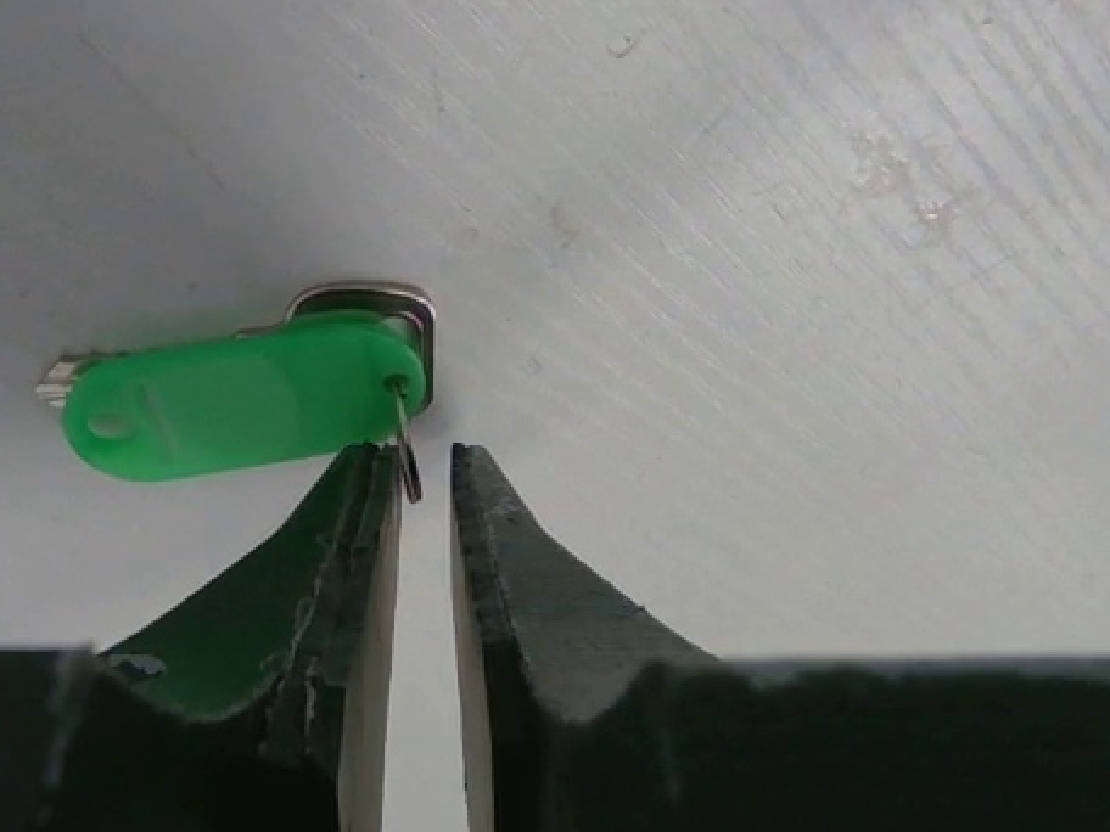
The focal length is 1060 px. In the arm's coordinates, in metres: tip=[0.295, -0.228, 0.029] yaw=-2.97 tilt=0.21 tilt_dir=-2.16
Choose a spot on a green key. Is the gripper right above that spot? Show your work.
Green key: pixel (286, 392)
Going straight down, the gripper lands at: (416, 432)
Offset right in the image ≈ -0.017 m
Offset up in the image ≈ 0.016 m
Image right, in the arm's axes = (cos(yaw), sin(yaw)) = (cos(-2.97), sin(-2.97)) = (-0.985, -0.171)
Image up, in the arm's axes = (-sin(yaw), cos(yaw)) = (0.171, -0.985)
Move = offset right · image right + offset up · image up = -0.017 · (-0.985, -0.171) + 0.016 · (0.171, -0.985) = (0.019, -0.013) m
Target = tip + move = (0.295, -0.228) + (0.019, -0.013) = (0.314, -0.241) m
Length of the move = √(0.019² + (-0.013)²) = 0.023 m
Lined up (within 0.02 m)? 0.023 ≥ 0.02, so no
